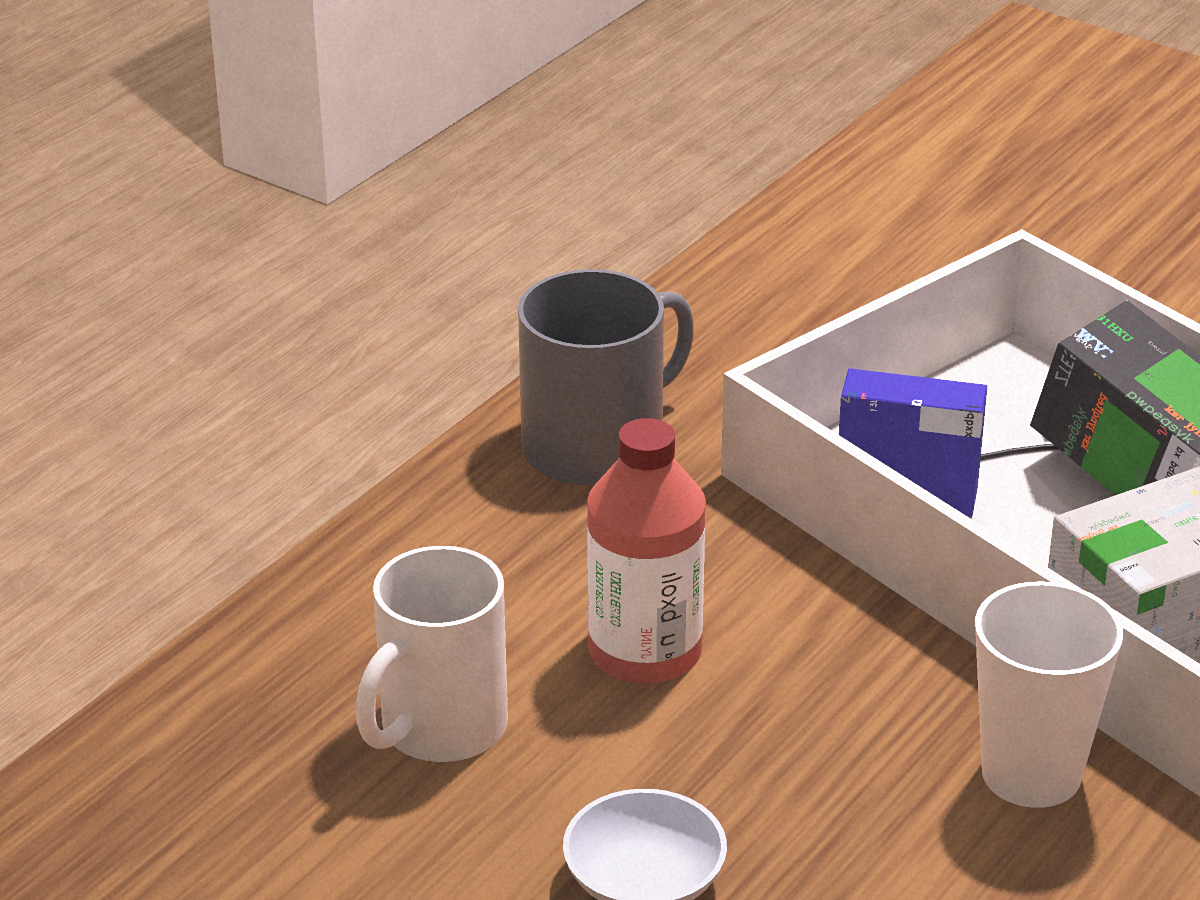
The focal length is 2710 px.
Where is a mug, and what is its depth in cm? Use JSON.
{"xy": [592, 379], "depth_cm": 161.6}
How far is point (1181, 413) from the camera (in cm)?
157.8
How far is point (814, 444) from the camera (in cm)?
158.2
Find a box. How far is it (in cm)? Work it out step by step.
Position in the image: (919, 429)
Endpoints: (839, 434), (980, 451)
Size in pixels = √((980 − 839)² + (451 − 434)²) = 142 px
Physical size ≈ 8.3 cm
Depth = focal length × physical size ÷ size in pixels = 2710 × 8.3 ÷ 142 = 158.4 cm
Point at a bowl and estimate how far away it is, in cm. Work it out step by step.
Position in the image: (644, 846)
Endpoints: (563, 844), (726, 844)
Size in pixels = 726 − 563 = 163 px
Physical size ≈ 8.3 cm
Depth = focal length × physical size ÷ size in pixels = 2710 × 8.3 ÷ 163 = 138.0 cm
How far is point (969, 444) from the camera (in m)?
1.59
